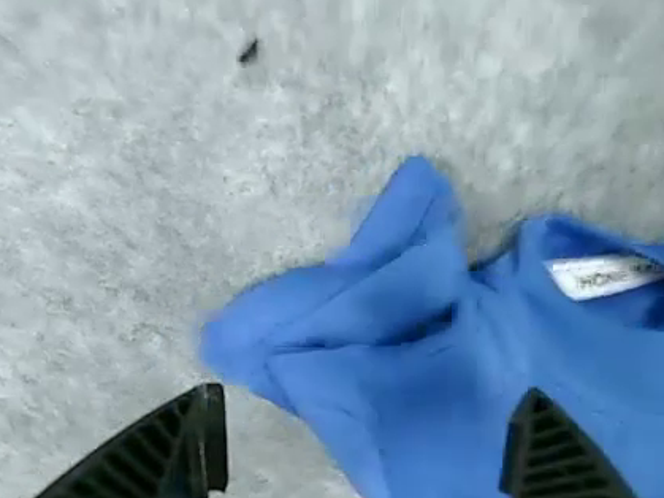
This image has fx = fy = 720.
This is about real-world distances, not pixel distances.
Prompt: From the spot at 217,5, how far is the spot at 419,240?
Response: About 70 millimetres.

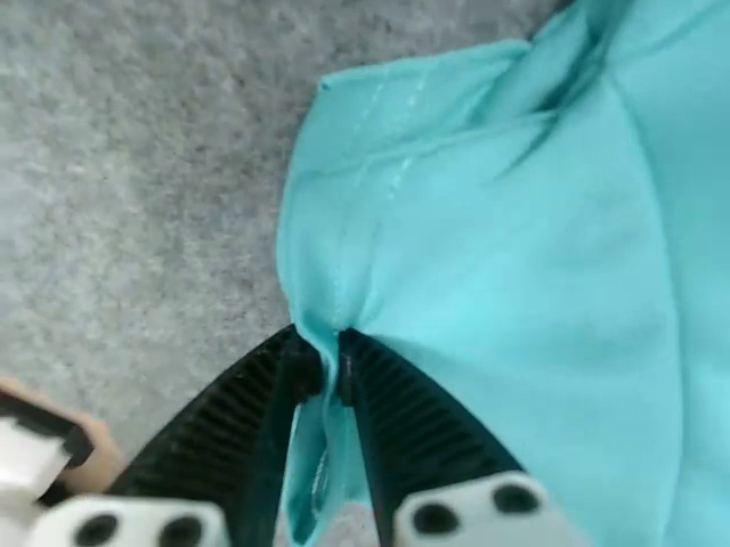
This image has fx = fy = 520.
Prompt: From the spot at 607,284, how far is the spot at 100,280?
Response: About 110 millimetres.

